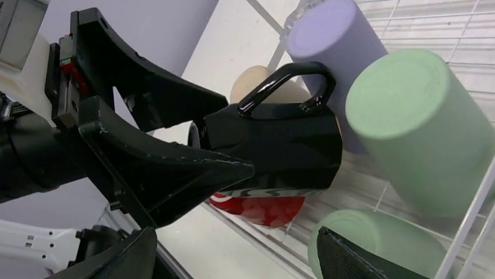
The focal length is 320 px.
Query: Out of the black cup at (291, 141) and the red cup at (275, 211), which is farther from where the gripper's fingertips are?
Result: The red cup.
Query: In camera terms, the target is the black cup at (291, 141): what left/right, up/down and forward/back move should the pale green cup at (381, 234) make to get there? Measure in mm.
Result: 44mm to the left, 60mm up and 50mm forward.
